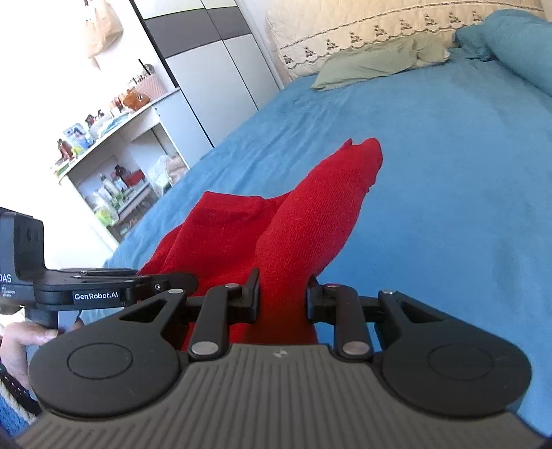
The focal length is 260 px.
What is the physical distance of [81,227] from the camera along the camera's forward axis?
3.612 feet

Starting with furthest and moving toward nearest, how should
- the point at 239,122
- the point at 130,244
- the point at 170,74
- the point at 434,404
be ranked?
the point at 239,122 → the point at 170,74 → the point at 130,244 → the point at 434,404

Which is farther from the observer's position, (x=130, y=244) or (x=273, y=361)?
(x=130, y=244)

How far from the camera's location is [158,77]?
91.9 centimetres

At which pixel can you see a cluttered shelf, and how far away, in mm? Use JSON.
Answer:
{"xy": [114, 155], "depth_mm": 1186}

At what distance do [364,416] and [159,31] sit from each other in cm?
135.6

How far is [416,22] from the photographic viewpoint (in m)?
0.94

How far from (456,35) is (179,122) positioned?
1495mm

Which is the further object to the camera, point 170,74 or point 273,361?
point 170,74

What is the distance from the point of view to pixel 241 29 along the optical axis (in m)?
1.29

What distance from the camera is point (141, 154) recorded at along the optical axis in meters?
1.18

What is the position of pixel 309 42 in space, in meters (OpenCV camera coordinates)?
(0.168, -1.075, 1.279)

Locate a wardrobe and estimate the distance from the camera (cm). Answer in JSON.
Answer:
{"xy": [221, 69], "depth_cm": 116.7}

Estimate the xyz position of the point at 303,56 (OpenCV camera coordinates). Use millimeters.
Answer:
(136, -1011, 1354)

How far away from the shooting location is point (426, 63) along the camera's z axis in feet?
2.70

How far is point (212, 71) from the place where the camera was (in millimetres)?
1117

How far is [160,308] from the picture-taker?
0.08 metres

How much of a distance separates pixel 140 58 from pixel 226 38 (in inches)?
21.34

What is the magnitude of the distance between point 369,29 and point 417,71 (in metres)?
0.52
